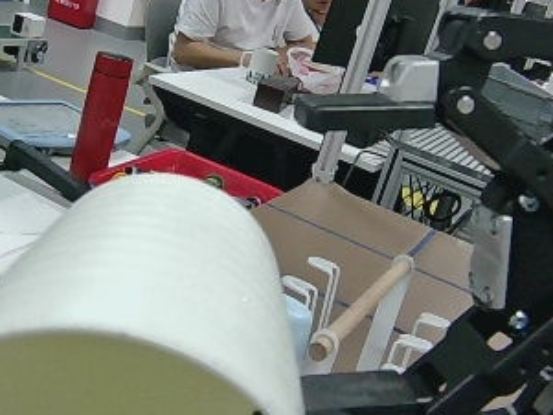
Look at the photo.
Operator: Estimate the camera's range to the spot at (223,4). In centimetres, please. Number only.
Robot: 299.8
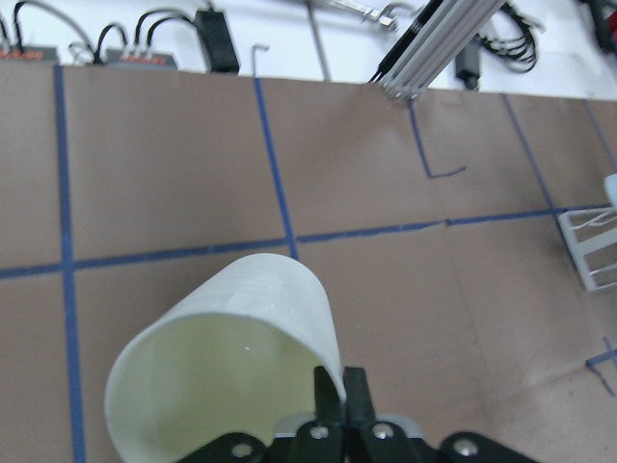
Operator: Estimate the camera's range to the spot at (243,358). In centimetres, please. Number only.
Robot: 20.6
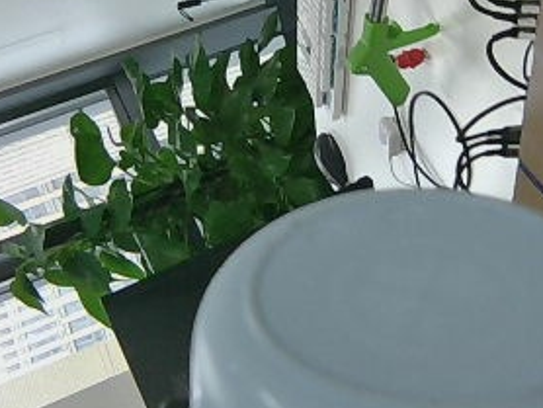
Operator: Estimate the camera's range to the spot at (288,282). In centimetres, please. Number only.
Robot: 12.0
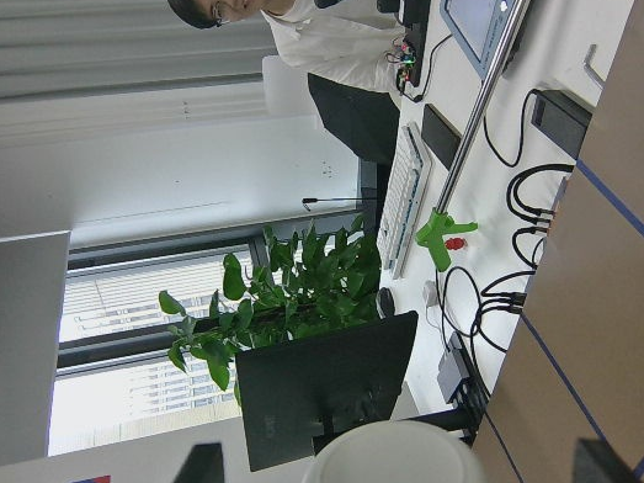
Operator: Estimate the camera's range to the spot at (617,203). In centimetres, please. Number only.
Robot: 53.7
